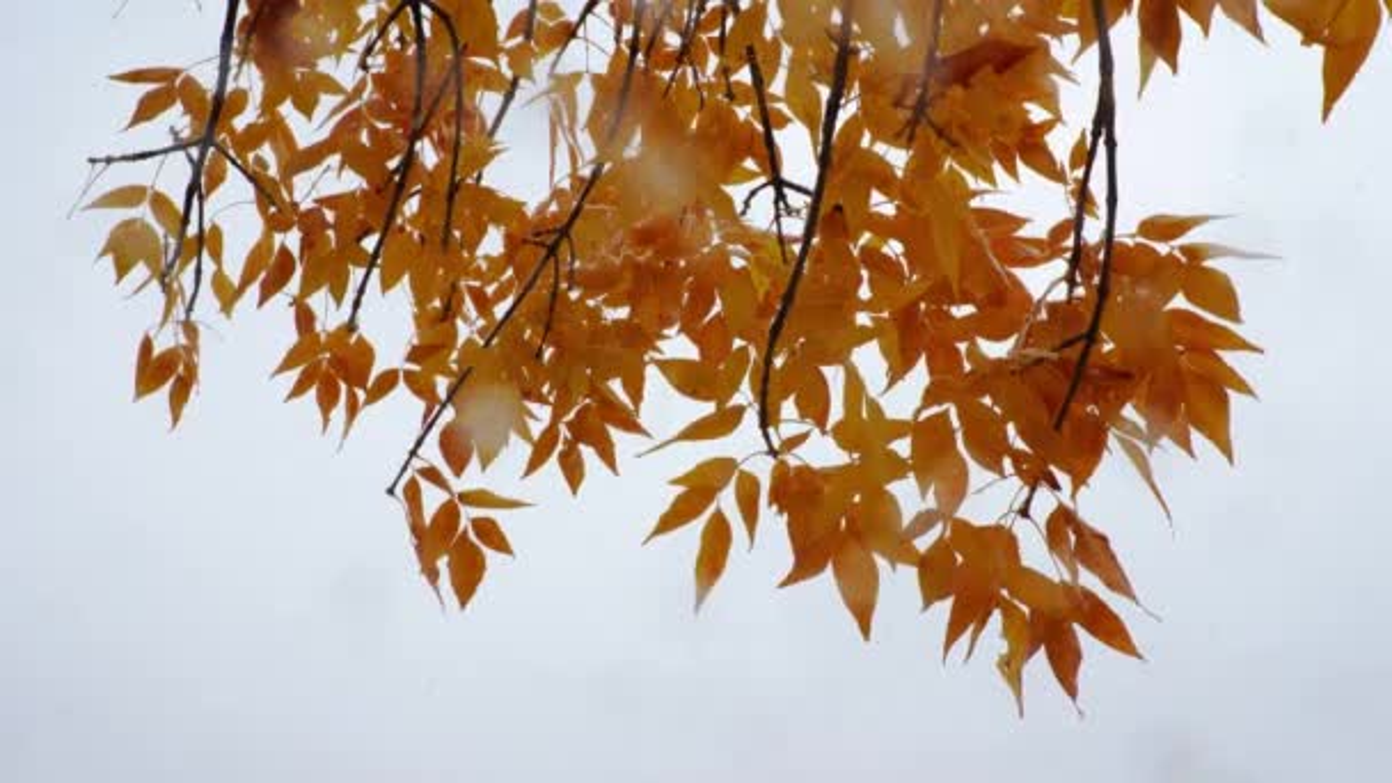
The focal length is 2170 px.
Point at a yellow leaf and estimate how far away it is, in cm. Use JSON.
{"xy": [706, 426], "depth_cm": 156.9}
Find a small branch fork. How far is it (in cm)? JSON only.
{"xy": [770, 154], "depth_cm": 155.7}
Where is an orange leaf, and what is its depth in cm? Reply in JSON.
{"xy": [857, 580], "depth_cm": 152.4}
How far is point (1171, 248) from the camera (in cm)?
146.3
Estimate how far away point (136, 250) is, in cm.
197.6
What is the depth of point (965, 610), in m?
1.505
